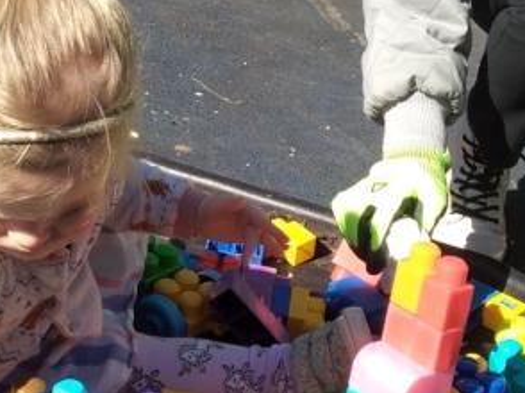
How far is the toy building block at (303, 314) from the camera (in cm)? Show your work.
Endpoints: (300, 286), (300, 336)
Real size: about 6.4 cm
Apparent size = 336 - 286 = 50 px
Focal length: about 1380 px
Distance from the camera = focal length * real size / apparent size = 1380 * 6.4 / 50 = 176.6 cm
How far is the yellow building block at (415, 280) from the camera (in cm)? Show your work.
Endpoints: (426, 241), (398, 307)
Real size: about 7.5 cm
Apparent size = sqrt((426 - 398)^2 + (307 - 241)^2) = 72 px
Distance from the camera = focal length * real size / apparent size = 1380 * 7.5 / 72 = 143.8 cm
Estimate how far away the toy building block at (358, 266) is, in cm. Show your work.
Endpoints: (331, 263), (382, 272)
Real size: about 7.2 cm
Apparent size = sqrt((382 - 331)^2 + (272 - 263)^2) = 52 px
Distance from the camera = focal length * real size / apparent size = 1380 * 7.2 / 52 = 191.1 cm
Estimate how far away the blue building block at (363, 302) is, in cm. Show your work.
Endpoints: (325, 293), (385, 312)
Real size: about 8.5 cm
Apparent size = sqrt((385 - 325)^2 + (312 - 293)^2) = 63 px
Distance from the camera = focal length * real size / apparent size = 1380 * 8.5 / 63 = 186.2 cm
